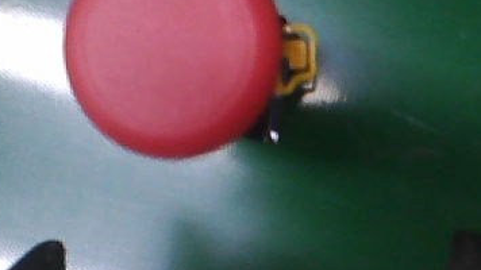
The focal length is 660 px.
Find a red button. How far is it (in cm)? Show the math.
Location: (174, 27)
Edges: (66, 45), (281, 45)
Size in the image = 281 - 66 = 215 px
Real size ≈ 2.9 cm
Distance = focal length × real size / size in the image = 660 × 2.9 / 215 = 8.9 cm
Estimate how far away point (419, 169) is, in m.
0.18
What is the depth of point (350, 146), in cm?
18.4
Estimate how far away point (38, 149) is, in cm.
19.0
